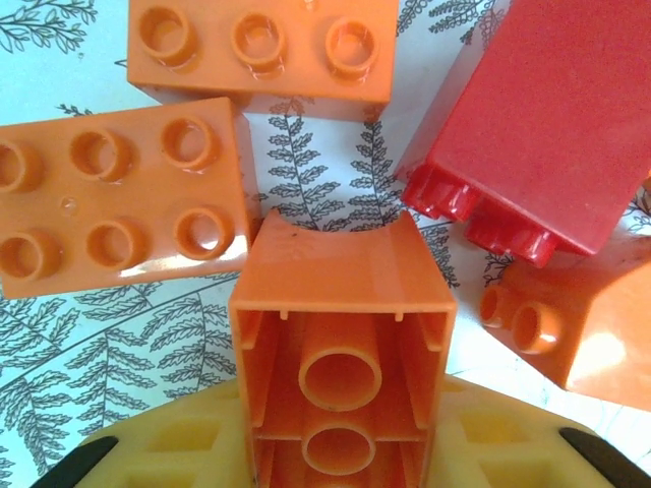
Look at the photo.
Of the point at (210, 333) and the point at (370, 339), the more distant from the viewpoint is the point at (210, 333).
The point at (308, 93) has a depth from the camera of 7cm.
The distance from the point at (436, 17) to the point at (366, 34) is 3cm.
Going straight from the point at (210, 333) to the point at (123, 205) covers 4cm.
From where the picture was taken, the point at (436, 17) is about 9cm away.
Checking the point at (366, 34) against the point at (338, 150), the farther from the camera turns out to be the point at (338, 150).
